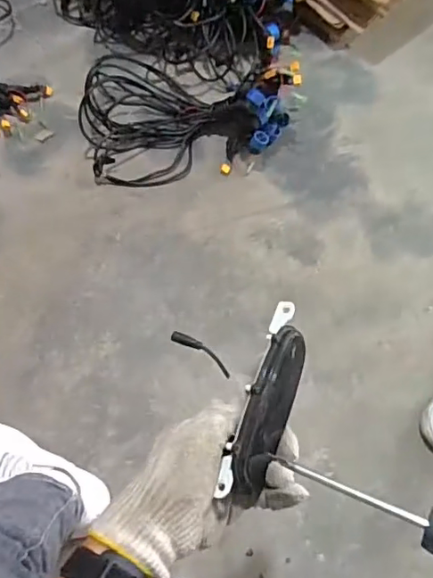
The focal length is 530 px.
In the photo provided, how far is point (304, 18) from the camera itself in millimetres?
1190

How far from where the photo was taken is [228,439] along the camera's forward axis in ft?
1.28

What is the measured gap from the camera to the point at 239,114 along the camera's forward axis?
104.9 cm

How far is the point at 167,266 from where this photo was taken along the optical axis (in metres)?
0.96

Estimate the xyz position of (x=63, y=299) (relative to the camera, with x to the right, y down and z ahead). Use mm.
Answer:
(-266, 18, 929)

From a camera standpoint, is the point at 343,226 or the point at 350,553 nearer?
the point at 350,553

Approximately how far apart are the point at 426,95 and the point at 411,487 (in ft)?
2.62

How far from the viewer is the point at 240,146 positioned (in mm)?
1062

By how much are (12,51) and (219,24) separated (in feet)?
1.49

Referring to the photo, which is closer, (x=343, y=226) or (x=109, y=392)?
(x=109, y=392)

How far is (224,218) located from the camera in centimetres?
101.3

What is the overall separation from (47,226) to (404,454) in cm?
73.6

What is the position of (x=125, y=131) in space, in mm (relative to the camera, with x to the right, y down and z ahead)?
(-181, -311, 1057)

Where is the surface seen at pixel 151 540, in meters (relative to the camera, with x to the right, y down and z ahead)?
(-0.043, 0.168, 0.356)

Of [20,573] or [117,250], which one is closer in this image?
[20,573]

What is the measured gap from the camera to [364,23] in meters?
1.17

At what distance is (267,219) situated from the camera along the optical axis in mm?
1023

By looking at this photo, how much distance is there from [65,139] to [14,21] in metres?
0.35

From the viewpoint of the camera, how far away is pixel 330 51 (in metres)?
1.17

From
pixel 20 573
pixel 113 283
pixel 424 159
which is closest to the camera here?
pixel 20 573

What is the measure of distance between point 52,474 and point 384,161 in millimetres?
839

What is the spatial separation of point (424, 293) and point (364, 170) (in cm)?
27.2

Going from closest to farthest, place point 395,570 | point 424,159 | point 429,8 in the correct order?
1. point 395,570
2. point 424,159
3. point 429,8
